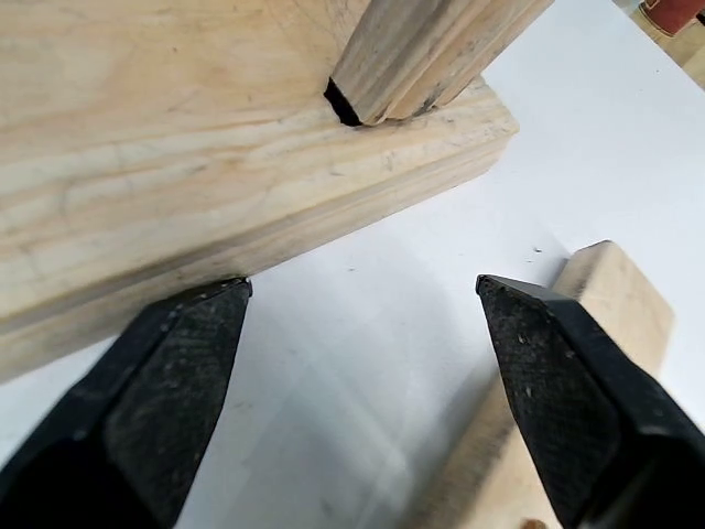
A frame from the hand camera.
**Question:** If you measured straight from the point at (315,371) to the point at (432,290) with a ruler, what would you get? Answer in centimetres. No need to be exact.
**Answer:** around 5 cm

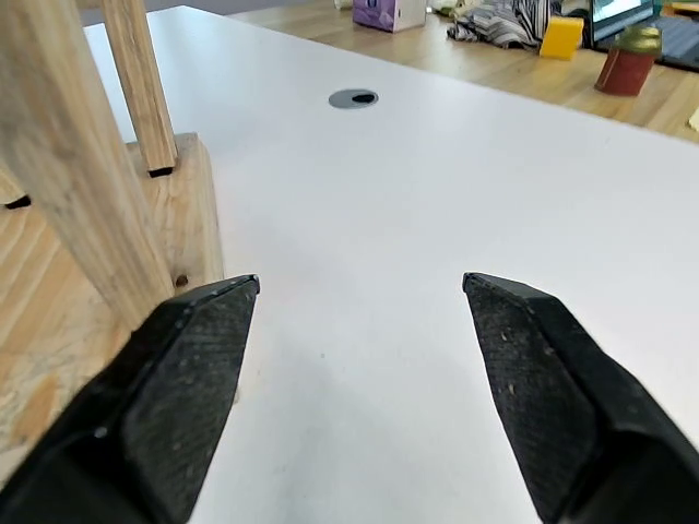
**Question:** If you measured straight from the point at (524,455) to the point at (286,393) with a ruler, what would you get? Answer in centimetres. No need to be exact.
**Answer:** around 12 cm

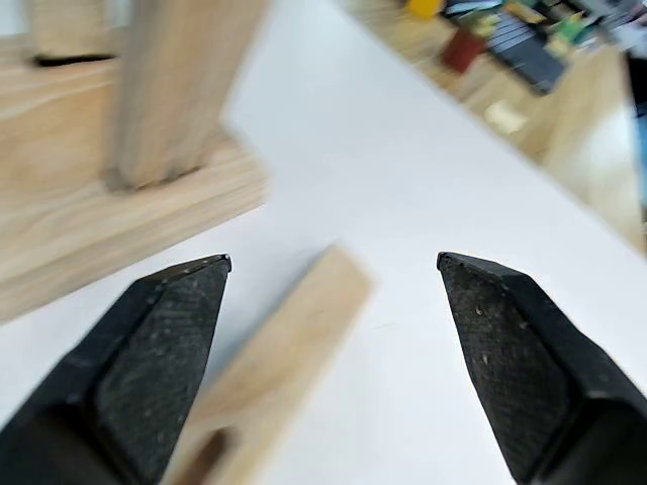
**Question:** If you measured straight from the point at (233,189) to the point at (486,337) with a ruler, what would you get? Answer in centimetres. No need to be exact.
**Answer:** around 14 cm

